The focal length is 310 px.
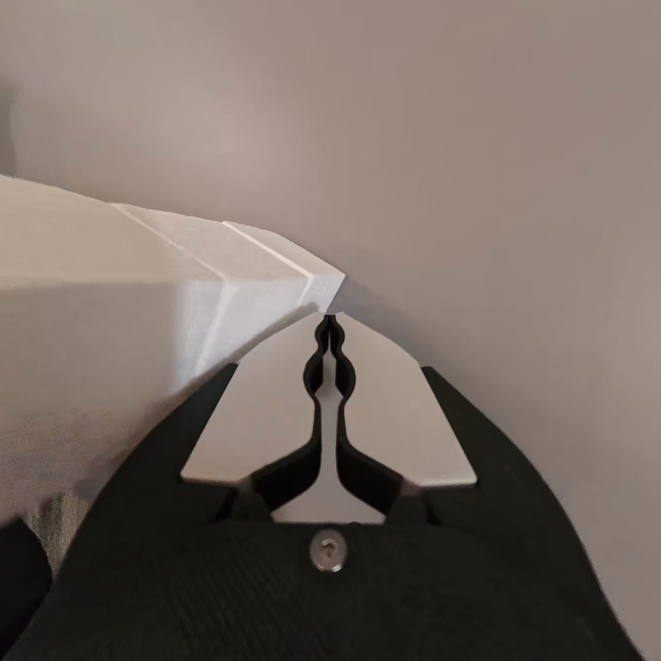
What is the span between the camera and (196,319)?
0.084 m

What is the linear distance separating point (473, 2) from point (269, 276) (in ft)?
0.486

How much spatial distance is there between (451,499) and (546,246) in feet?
0.420

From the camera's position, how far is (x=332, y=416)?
7.47 inches

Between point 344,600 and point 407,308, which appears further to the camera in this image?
point 407,308

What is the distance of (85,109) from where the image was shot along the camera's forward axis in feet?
0.685

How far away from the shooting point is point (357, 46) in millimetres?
151

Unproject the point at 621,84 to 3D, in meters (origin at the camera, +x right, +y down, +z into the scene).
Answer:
(0.114, -0.096, 0.123)

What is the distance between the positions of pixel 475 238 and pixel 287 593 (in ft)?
0.498

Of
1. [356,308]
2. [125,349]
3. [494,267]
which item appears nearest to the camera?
[125,349]

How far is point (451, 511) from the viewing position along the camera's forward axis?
0.196 feet

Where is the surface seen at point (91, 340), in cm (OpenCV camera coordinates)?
(-4.8, 0.2, 6.3)

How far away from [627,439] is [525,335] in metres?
0.064

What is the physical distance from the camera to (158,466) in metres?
0.066

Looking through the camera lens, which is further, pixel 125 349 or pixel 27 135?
pixel 27 135

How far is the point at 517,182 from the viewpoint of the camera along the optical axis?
140mm

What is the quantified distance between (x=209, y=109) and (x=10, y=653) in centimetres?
22.1

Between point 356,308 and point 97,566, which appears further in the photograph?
point 356,308

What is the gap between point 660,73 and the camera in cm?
11.9

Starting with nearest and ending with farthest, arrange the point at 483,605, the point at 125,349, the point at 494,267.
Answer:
the point at 483,605, the point at 125,349, the point at 494,267

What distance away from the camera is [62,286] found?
0.054 m

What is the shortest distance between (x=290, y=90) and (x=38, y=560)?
18.41 inches

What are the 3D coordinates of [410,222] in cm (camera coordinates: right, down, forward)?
(4.0, -5.4, 15.7)
